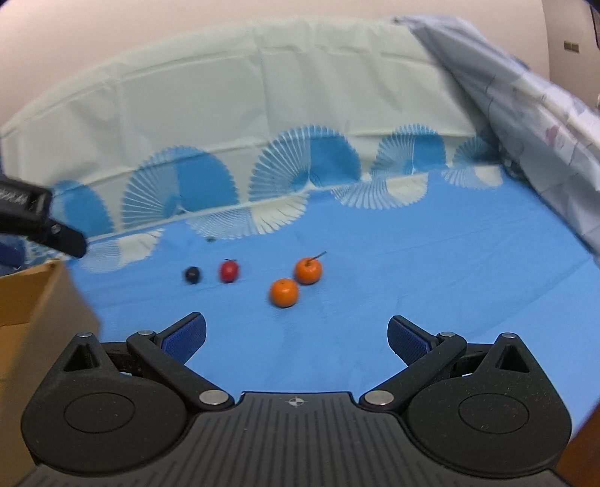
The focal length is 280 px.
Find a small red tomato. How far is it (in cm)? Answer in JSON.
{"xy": [230, 269], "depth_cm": 40.3}
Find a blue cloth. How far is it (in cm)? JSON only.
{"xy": [478, 264], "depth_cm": 37.2}
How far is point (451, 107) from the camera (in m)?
0.624
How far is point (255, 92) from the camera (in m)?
0.523
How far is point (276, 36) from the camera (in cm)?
48.6
